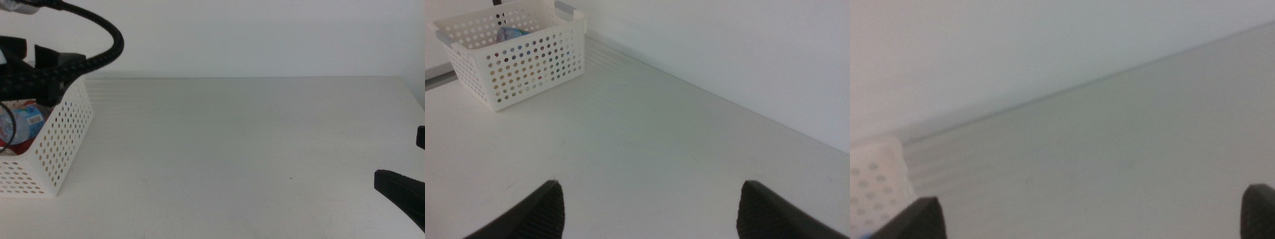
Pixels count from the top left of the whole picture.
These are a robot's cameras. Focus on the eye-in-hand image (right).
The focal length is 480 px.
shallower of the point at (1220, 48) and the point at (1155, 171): The point at (1155, 171).
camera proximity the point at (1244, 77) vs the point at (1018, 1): The point at (1018, 1).
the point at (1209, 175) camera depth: 51.0 cm.
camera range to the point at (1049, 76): 59.2 cm.
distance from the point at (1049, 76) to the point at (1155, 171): 17.3 cm.
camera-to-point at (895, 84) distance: 53.5 cm.
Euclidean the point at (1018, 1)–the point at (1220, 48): 29.7 cm.
